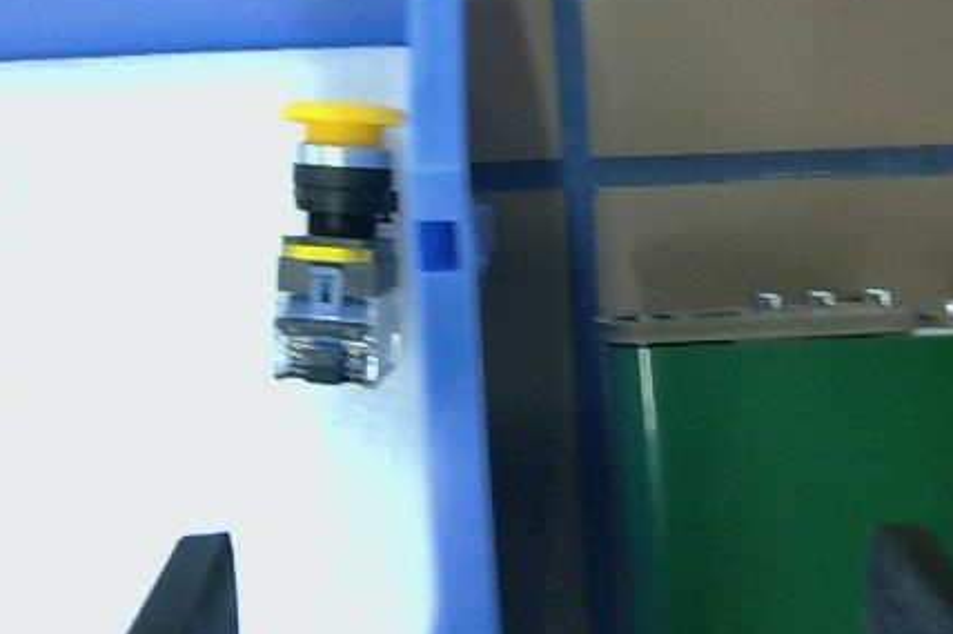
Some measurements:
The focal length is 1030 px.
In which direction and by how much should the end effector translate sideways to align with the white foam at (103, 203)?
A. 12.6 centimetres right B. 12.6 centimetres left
B.
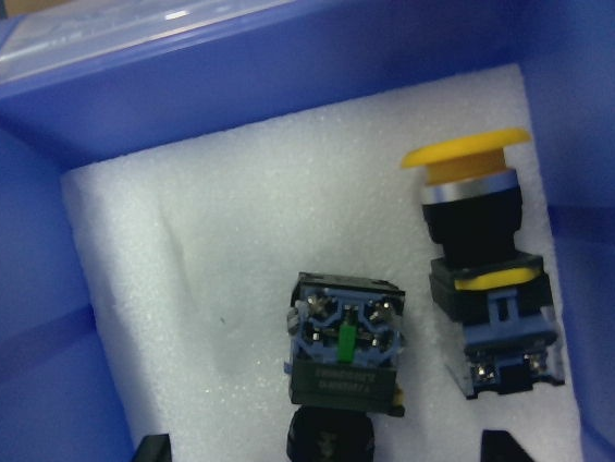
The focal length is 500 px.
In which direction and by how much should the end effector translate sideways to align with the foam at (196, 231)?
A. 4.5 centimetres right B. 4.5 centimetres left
B.
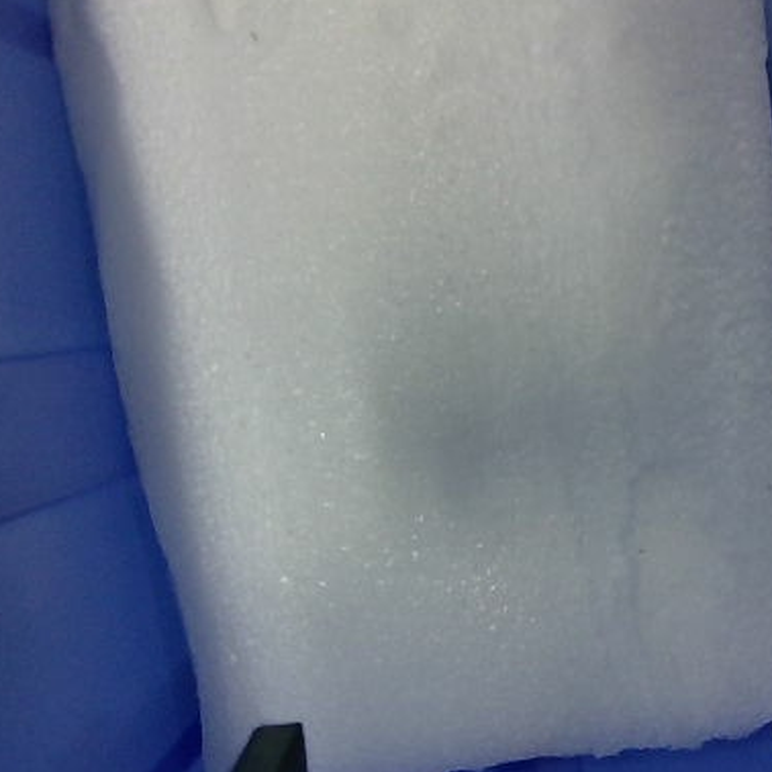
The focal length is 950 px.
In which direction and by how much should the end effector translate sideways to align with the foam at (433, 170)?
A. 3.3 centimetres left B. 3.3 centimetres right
A.
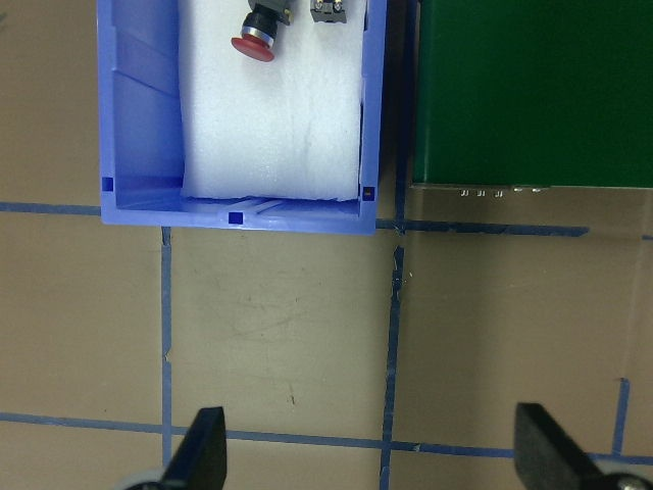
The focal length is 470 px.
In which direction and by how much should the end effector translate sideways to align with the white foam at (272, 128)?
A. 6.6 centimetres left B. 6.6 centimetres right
A.
